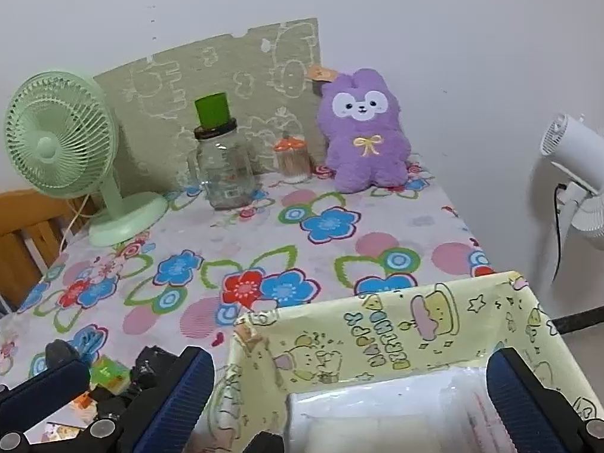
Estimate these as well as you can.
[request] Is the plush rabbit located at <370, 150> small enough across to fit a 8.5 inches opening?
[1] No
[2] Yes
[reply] 2
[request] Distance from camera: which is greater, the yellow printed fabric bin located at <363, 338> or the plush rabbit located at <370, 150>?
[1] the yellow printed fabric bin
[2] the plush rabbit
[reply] 2
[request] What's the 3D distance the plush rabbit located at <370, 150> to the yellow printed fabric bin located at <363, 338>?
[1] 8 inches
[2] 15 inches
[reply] 2
